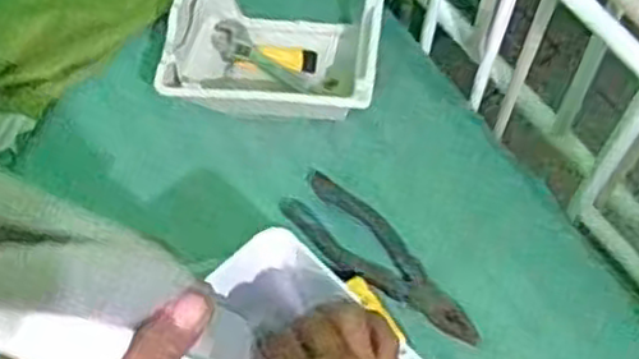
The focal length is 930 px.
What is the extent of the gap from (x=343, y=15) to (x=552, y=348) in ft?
1.243

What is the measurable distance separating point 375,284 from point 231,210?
0.146m

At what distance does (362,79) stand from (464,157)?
156mm

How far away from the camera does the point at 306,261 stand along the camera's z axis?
0.670m

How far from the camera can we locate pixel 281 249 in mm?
662

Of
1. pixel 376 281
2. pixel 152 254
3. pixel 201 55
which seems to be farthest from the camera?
pixel 201 55

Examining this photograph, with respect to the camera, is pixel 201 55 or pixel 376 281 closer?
pixel 376 281

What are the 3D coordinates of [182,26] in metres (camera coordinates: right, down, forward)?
(-0.129, -0.145, 0.878)

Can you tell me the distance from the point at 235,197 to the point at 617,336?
0.365 meters

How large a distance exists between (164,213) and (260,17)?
23.1 centimetres

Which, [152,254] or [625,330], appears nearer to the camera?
[152,254]

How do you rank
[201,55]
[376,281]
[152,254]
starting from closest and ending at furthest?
1. [152,254]
2. [376,281]
3. [201,55]

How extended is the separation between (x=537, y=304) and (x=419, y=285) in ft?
0.365

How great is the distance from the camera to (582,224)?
2.967 feet

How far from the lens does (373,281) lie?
800 millimetres

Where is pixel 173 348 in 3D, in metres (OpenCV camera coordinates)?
(-0.066, 0.076, 0.424)

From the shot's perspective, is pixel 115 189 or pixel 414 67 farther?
pixel 414 67

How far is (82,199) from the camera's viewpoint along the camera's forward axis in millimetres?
830

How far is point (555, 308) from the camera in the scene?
82.7cm

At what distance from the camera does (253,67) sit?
0.899 m

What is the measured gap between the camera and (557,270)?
0.857 meters

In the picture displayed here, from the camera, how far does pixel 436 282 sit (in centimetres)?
81.4

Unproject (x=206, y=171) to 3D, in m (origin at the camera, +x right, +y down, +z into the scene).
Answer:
(-0.106, -0.007, 0.872)
